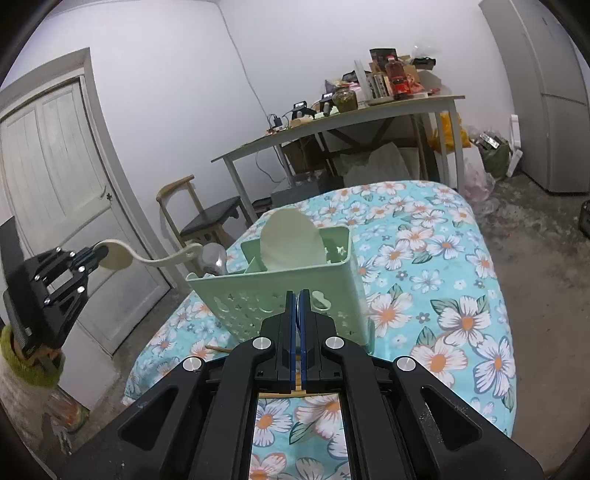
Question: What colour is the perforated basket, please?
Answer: Light green

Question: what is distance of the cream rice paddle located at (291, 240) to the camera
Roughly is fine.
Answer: 20cm

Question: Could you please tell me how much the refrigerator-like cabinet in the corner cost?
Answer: I'm sorry, but its price can't be told from the photo.

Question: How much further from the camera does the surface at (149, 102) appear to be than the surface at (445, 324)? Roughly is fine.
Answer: 91cm

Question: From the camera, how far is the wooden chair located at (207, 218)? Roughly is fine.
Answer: 132cm

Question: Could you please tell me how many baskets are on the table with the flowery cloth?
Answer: One basket

